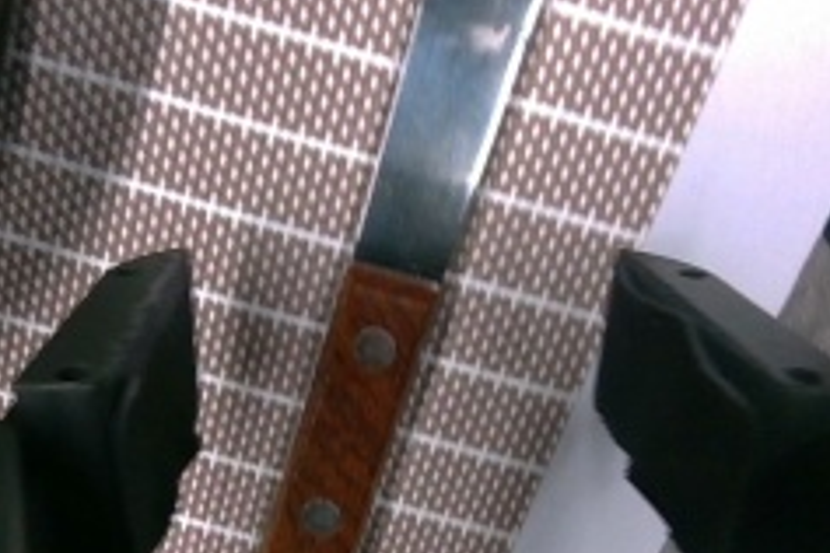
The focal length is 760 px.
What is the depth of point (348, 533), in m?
0.114
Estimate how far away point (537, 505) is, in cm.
12.5
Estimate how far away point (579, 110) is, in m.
0.103
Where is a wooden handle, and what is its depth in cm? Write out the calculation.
Position in the image: (386, 302)
Opposite edges: (279, 507), (363, 533)
Apparent span = √((363 − 279)² + (533 − 507)²) = 88 px
True span ≈ 1.3 cm
Distance = focal length × true span ÷ apparent span = 760 × 1.3 ÷ 88 = 11.2 cm
